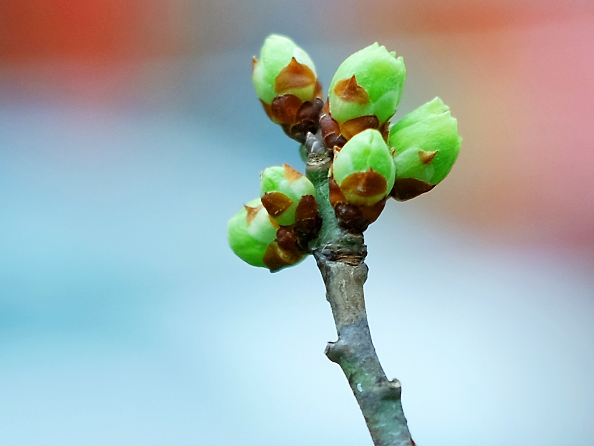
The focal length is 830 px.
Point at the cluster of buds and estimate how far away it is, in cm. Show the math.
Pixel: (348, 148)
Edge pixels: (239, 255), (405, 68)
Size in the image = sqrt((405 - 239)^2 + (255 - 68)^2) = 250 px
Physical size: about 2.0 cm
Depth = focal length * physical size / size in the image = 830 * 2.0 / 250 = 6.6 cm
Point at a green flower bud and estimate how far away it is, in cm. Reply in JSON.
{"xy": [423, 148], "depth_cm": 6.7}
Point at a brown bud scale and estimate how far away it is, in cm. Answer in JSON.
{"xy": [364, 184], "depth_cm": 6.4}
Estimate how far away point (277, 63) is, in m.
0.071
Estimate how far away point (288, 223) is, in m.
0.068
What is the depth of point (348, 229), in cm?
6.7
